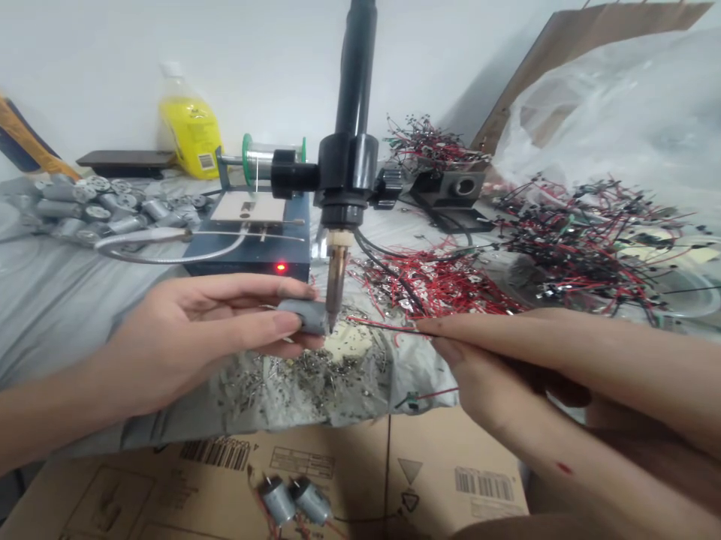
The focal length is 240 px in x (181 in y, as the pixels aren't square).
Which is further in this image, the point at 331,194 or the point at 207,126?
the point at 207,126

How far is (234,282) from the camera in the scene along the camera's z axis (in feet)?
0.409

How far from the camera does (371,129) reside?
0.485 meters

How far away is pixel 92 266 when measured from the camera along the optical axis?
21.5cm

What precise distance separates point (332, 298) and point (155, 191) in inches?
16.91

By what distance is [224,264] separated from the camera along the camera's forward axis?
188 mm

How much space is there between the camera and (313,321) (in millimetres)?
122

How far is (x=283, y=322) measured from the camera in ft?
0.378

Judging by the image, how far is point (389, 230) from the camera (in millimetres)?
372

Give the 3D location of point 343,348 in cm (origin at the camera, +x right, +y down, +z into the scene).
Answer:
(-1.6, 9.4, 21.8)

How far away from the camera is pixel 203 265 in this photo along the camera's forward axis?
0.610 ft

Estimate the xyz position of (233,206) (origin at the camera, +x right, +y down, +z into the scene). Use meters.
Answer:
(-0.118, -0.079, 0.203)

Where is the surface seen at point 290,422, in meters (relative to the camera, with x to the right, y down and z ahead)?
(-0.050, 0.146, 0.165)

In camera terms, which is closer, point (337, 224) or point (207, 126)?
point (337, 224)

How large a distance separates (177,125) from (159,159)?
109mm

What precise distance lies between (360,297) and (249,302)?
13.7cm

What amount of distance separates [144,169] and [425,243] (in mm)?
529

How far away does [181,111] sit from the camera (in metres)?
0.305

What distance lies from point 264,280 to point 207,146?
16.41 inches

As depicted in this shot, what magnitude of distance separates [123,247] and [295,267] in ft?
0.775

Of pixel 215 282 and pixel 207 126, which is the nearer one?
pixel 215 282
